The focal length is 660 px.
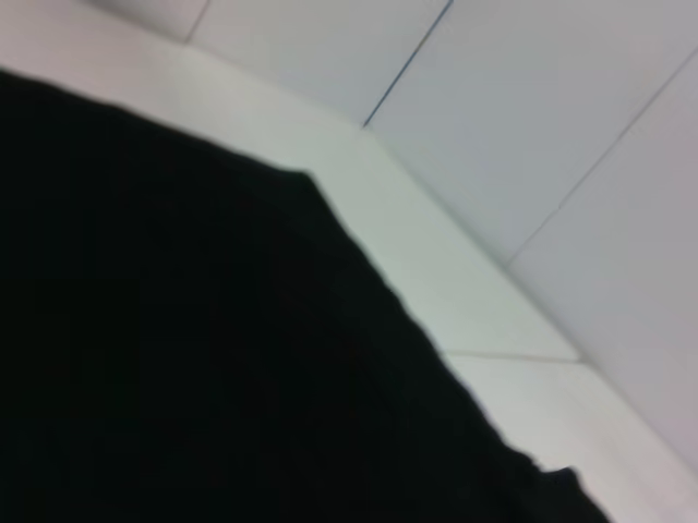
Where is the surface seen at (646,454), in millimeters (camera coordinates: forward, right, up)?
(755, 342, -214)

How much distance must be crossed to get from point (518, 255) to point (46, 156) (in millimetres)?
698

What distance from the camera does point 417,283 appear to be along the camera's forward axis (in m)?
0.735

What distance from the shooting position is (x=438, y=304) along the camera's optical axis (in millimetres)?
726

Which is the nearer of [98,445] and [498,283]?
[98,445]

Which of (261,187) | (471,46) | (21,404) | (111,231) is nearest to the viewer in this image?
(21,404)

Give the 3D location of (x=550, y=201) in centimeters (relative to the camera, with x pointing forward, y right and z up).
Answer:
(96.7, 30.1, 9.3)

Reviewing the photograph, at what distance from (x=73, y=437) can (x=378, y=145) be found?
3.000 ft

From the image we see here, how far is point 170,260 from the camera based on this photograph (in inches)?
18.31

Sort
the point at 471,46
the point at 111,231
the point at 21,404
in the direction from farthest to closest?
the point at 471,46, the point at 111,231, the point at 21,404

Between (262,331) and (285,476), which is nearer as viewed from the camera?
(285,476)

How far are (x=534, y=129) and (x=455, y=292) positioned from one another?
0.347 metres

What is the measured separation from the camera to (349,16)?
40.64 inches

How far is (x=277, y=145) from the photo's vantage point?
2.686ft

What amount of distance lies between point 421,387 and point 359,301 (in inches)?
3.98

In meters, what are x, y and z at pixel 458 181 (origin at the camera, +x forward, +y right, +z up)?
(1.072, 0.188, 0.136)

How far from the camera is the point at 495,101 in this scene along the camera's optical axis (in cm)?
104.4

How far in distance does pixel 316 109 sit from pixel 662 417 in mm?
677

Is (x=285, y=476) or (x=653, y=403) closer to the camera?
(x=285, y=476)

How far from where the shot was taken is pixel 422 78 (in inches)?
44.85

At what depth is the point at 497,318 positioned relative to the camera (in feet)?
2.660

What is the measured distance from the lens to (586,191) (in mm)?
934

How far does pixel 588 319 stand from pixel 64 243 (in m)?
0.715
